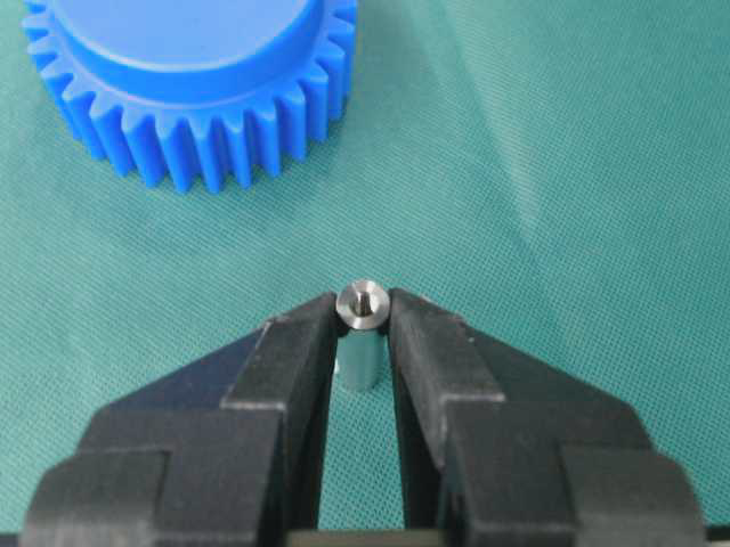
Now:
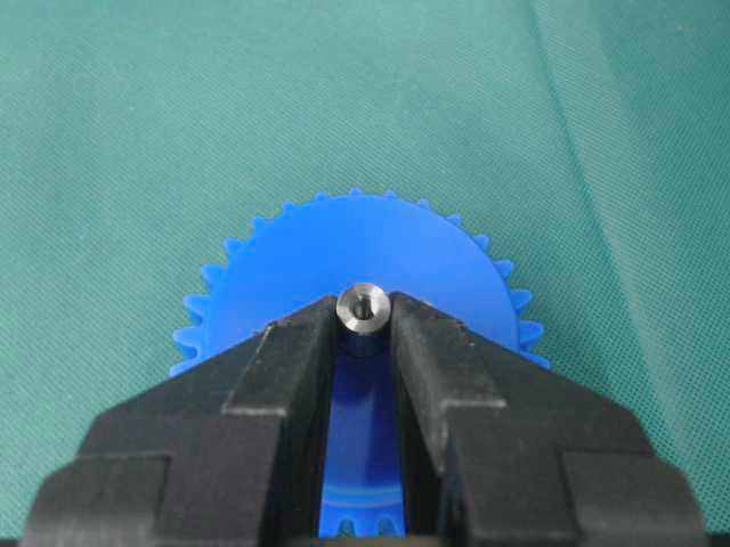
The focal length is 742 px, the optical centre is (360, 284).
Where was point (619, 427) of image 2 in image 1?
on the gripper
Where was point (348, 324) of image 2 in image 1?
moved
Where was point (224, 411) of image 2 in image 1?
on the gripper
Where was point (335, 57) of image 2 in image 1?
out of view
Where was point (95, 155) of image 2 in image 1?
out of view
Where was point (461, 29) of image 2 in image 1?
out of view
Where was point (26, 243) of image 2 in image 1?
out of view
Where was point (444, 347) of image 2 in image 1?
on the gripper
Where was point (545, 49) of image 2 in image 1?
out of view
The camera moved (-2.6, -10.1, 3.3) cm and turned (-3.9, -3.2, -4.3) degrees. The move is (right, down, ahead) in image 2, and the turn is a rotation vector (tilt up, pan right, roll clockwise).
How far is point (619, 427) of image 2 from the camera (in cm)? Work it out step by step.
Match in image 1: it moves with the camera, so can't triangulate
Depth by eye ≈ 8.5 cm
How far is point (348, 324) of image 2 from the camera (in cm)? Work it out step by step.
Match in image 1: it moved, so can't triangulate
Depth by eye ≈ 15.7 cm
